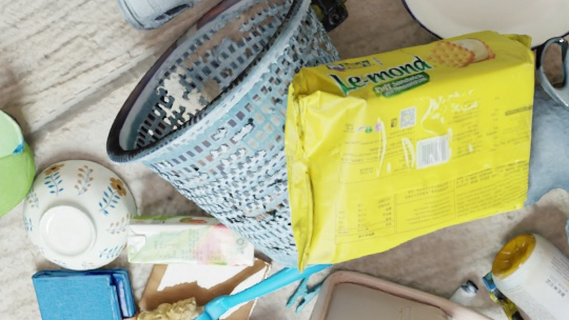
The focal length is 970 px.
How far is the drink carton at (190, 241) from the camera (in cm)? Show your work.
Opposite edges: (127, 242), (252, 246)
True size ≈ 12.4 cm
Size in the image = √((252 − 127)² + (246 − 242)²) = 125 px
Distance from the camera = focal length × true size / size in the image = 970 × 12.4 / 125 = 96.2 cm
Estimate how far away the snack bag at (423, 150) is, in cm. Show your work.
Opposite edges: (284, 148), (530, 148)
True size ≈ 20.0 cm
Size in the image = 530 − 284 = 246 px
Distance from the camera = focal length × true size / size in the image = 970 × 20.0 / 246 = 78.9 cm
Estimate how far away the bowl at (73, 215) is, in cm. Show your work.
Opposite edges: (23, 211), (137, 211)
True size ≈ 11.3 cm
Size in the image = 137 − 23 = 114 px
Distance from the camera = focal length × true size / size in the image = 970 × 11.3 / 114 = 96.1 cm
